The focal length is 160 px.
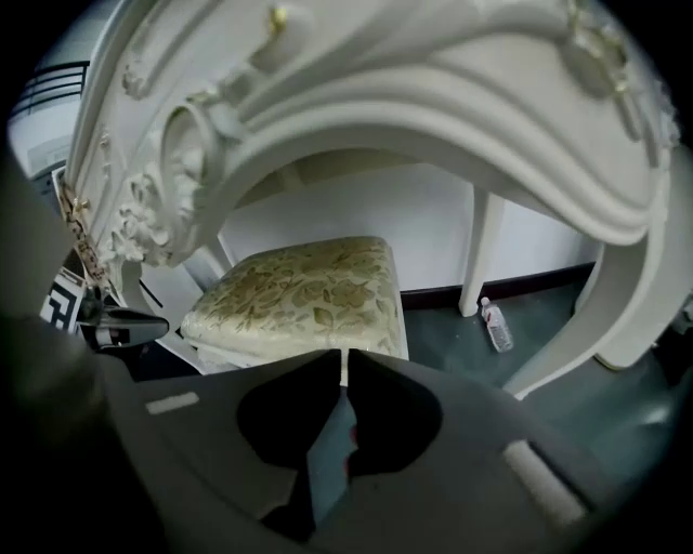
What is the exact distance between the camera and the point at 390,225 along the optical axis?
458 millimetres

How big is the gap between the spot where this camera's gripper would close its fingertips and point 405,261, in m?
0.465

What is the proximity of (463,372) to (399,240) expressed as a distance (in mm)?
450

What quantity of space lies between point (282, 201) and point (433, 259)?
0.511m

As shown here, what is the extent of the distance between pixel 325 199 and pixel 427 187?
11.03 inches

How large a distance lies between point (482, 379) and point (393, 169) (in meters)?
0.638

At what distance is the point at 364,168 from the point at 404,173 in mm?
105

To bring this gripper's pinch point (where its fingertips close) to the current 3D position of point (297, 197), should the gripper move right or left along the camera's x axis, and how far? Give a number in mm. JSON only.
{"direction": "left", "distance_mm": 136}

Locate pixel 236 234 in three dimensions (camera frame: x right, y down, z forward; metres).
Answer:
(-0.420, -0.150, 0.558)

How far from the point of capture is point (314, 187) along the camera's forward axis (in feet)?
1.405

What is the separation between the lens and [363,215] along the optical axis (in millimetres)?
455

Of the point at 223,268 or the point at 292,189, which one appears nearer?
the point at 292,189

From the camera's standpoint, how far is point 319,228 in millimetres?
499

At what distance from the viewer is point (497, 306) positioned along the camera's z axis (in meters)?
0.522

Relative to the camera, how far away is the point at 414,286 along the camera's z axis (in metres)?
0.566

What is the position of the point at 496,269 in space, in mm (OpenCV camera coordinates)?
(566, -12, 490)

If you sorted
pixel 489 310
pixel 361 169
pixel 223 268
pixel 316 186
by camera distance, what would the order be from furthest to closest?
pixel 223 268 > pixel 489 310 > pixel 316 186 > pixel 361 169

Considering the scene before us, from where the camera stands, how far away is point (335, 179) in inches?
16.01

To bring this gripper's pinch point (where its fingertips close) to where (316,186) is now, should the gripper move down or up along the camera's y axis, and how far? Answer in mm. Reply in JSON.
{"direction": "up", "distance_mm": 296}

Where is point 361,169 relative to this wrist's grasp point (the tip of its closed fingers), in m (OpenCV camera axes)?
(0.045, -0.308, 0.257)

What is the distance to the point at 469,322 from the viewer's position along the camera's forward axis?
0.507 metres

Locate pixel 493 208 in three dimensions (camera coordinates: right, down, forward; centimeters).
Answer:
(34.7, -15.3, 29.5)

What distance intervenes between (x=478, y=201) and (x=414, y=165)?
0.189 meters

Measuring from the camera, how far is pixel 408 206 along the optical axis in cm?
41.6

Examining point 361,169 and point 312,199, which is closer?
point 361,169

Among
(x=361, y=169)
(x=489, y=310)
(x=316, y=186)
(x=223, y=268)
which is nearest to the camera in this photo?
(x=361, y=169)

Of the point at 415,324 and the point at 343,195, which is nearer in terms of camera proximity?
the point at 343,195
